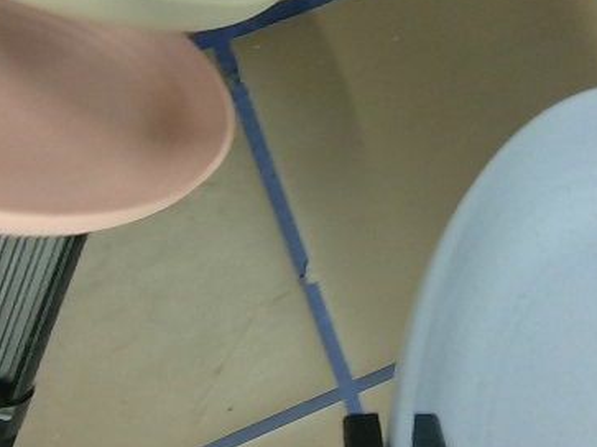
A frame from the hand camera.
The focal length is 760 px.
camera to the surface at [18, 22] longer than camera to the surface at [479, 234]?
Yes

Camera distance of the surface at [346, 365]?
Approximately 50 centimetres

From the camera, how far is the surface at [255, 194]?
Approximately 45 centimetres

Compute the depth of the surface at [291, 370] in camera coordinates.
Approximately 49 centimetres

